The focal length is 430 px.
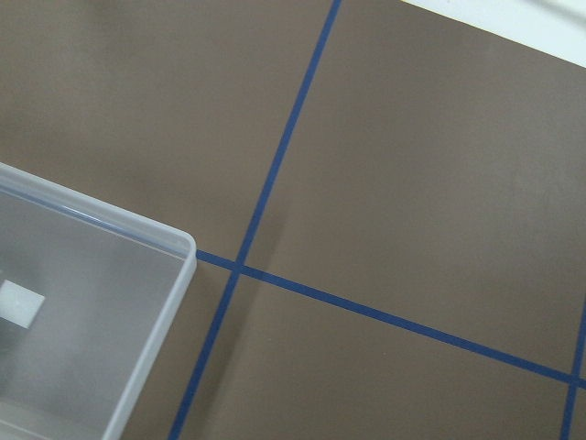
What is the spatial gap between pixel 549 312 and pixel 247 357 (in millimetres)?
348

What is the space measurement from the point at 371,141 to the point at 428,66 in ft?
0.431

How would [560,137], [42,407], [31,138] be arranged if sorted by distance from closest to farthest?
[42,407], [31,138], [560,137]

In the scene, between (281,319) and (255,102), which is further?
(255,102)

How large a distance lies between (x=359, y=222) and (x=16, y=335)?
1.240 ft

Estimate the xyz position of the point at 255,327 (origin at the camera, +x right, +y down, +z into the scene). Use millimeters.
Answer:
(-40, 112, 453)

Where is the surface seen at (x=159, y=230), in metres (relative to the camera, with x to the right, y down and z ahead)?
(-0.119, 0.007, 0.379)

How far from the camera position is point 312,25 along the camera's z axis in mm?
537

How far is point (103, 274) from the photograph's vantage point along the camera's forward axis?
448 mm

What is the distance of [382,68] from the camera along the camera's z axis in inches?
21.03

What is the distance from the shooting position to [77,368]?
1.398ft

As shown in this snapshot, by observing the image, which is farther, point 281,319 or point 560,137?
point 560,137

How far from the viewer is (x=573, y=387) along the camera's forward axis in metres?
0.475

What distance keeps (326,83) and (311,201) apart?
15.0cm

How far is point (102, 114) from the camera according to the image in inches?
19.09

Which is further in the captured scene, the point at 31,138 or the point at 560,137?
the point at 560,137

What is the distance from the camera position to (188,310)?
0.450m

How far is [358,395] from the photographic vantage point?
0.449 metres

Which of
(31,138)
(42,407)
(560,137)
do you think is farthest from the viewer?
(560,137)

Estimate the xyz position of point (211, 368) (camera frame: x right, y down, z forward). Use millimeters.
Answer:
(-85, 150, 440)

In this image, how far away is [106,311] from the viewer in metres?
0.441

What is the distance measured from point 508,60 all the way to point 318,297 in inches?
15.70

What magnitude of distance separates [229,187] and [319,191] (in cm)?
10.3
